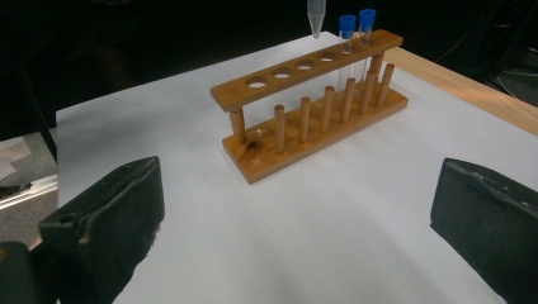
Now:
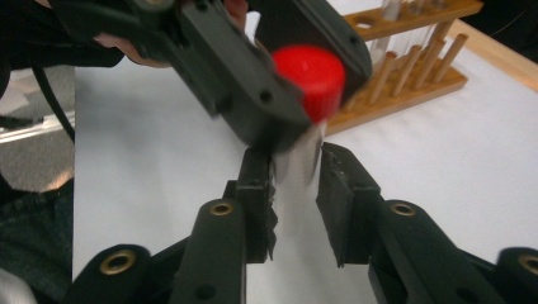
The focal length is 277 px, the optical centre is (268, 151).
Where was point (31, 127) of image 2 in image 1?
[18, 194]
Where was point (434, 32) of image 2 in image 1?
[371, 64]
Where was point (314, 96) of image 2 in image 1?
moved
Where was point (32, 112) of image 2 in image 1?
[19, 179]
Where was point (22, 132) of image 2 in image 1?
[9, 200]
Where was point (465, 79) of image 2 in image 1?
[406, 99]
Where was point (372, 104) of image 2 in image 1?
[325, 132]
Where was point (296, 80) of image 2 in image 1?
moved
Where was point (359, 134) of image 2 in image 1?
[318, 160]
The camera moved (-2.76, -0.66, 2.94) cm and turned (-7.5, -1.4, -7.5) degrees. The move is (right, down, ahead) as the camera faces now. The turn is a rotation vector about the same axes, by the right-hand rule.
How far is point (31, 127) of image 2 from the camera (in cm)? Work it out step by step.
In image 1: (18, 194)
Lens distortion: small
Corrected for the turn = (18, 194) rotated by (7.5, 1.4, 7.5) degrees = (30, 125)
Shift in y = 125 - 127 = -2 px, too small to triangulate
Estimated depth ≈ 112.4 cm
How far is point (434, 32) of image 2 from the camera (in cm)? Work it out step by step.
In image 1: (371, 64)
Lens distortion: small
Corrected for the turn = (371, 64) rotated by (7.5, 1.4, 7.5) degrees = (398, 37)
Shift in x = 398 - 434 = -36 px
Pixels from centre = 398 - 268 = 130 px
Depth = (focal length · move right - pixels from centre · move ahead) / shift = (277 · (-2.76) - 130 · 2.94) / (-36) = (-764.52 - 382.2) / (-36) = -1146.72 / (-36) = 31.9 cm
